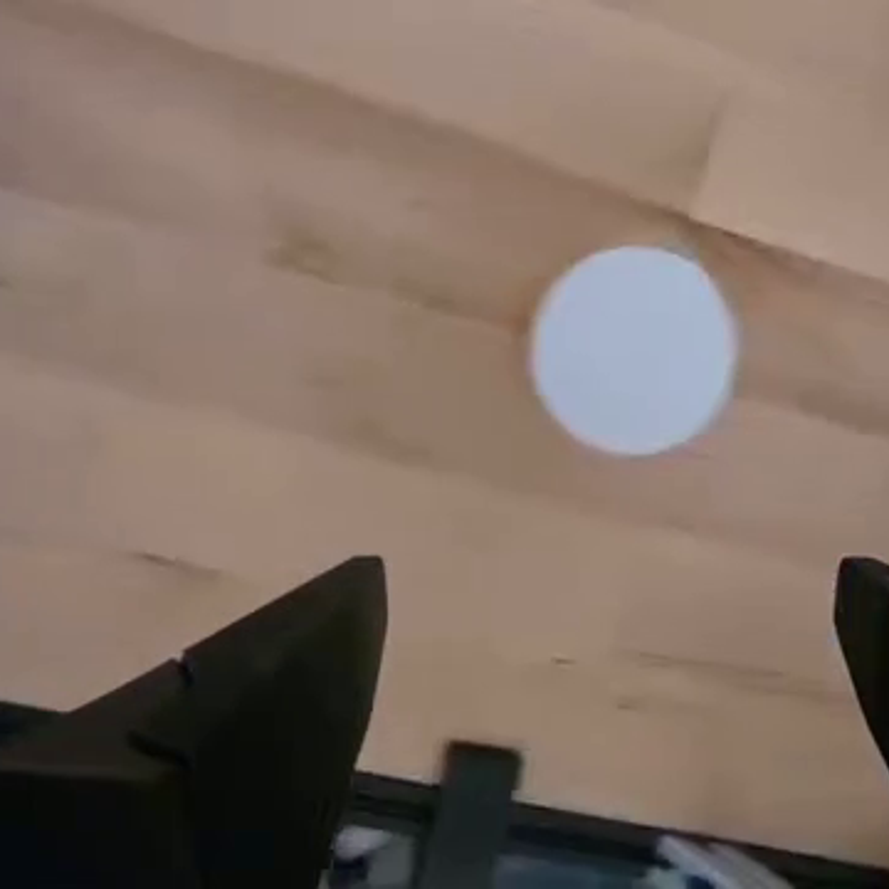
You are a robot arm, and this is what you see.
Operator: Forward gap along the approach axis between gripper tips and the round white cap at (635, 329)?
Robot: 7 centimetres
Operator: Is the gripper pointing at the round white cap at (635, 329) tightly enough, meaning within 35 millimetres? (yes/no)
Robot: yes
